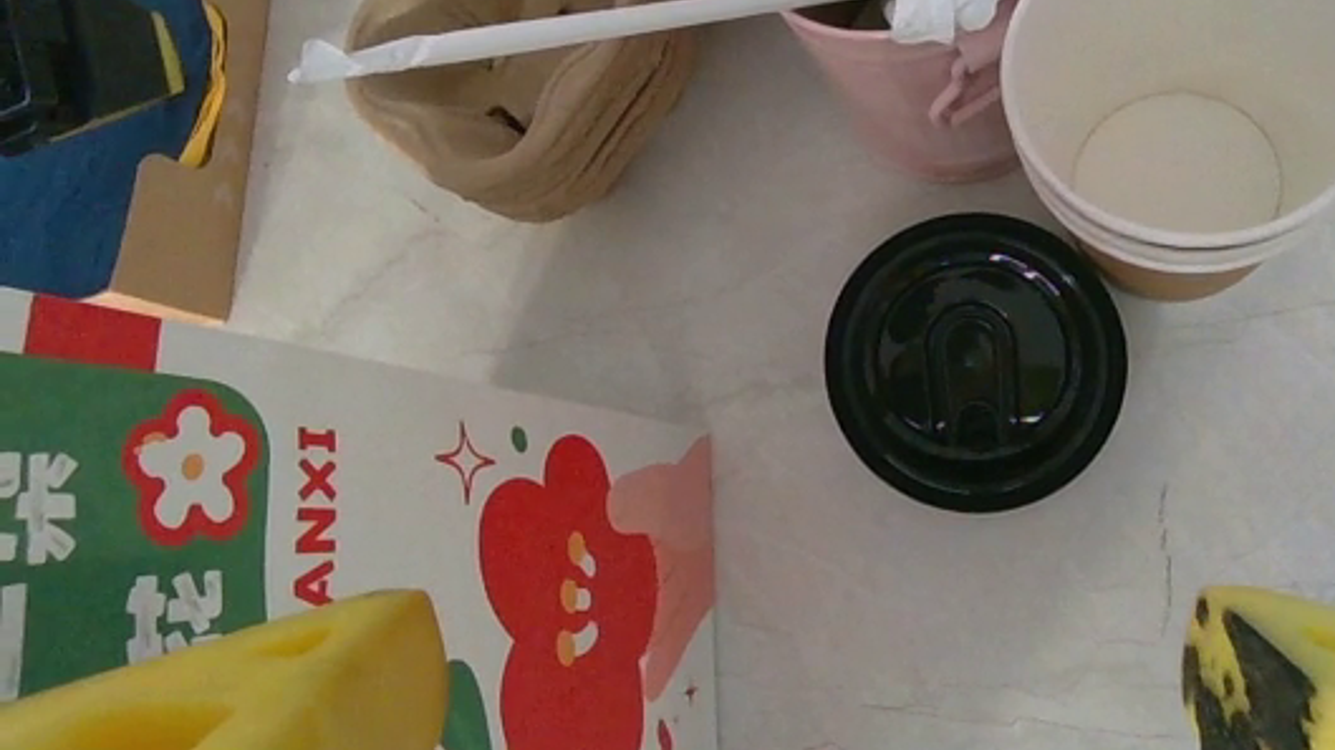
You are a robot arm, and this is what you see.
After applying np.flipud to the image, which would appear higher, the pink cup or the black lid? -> The black lid.
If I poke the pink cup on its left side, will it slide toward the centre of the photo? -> No.
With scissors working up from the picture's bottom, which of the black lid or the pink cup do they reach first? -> The black lid.
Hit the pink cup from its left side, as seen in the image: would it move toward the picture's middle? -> No.
